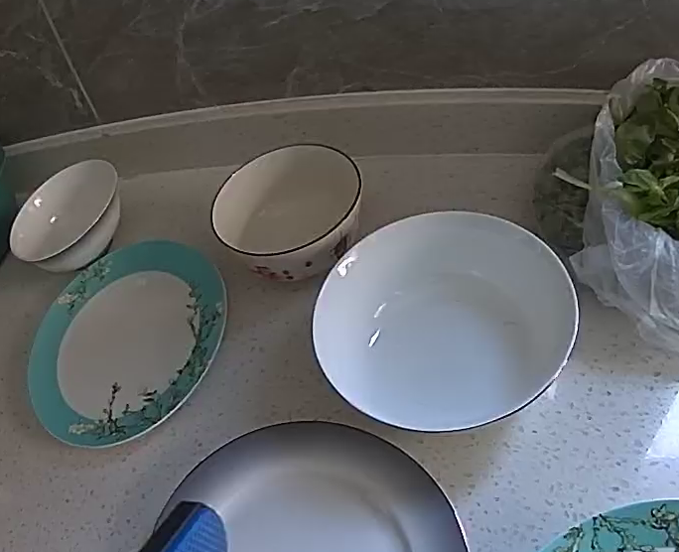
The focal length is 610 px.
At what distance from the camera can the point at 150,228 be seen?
1.793 feet

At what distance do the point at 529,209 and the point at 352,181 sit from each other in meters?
0.142

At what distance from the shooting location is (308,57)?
48.7cm

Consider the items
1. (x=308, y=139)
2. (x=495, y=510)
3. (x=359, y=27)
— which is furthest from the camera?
(x=308, y=139)

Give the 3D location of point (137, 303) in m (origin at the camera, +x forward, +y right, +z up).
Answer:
(0.489, -0.168, -0.020)

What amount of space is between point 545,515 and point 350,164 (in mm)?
278

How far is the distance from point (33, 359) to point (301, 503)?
272 mm

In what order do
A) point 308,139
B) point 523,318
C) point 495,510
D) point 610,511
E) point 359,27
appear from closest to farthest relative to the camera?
1. point 610,511
2. point 495,510
3. point 523,318
4. point 359,27
5. point 308,139

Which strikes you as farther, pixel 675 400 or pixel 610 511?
pixel 675 400

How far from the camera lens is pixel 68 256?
486mm

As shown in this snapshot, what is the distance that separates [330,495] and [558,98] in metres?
0.349

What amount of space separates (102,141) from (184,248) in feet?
0.577

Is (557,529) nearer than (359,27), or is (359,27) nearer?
(557,529)

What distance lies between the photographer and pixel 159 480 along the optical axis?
1.277ft

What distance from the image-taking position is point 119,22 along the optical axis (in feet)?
1.579

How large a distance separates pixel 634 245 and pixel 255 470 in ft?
0.904

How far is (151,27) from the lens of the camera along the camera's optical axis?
1.583 ft

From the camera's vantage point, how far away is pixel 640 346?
37.0 centimetres

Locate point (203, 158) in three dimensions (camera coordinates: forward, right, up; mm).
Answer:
(575, -134, 113)

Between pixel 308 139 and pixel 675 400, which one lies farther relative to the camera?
pixel 308 139

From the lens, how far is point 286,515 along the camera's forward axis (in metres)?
0.350

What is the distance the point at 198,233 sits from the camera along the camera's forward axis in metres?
0.527

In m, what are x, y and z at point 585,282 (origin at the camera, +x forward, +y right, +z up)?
(0.376, 0.159, -0.003)
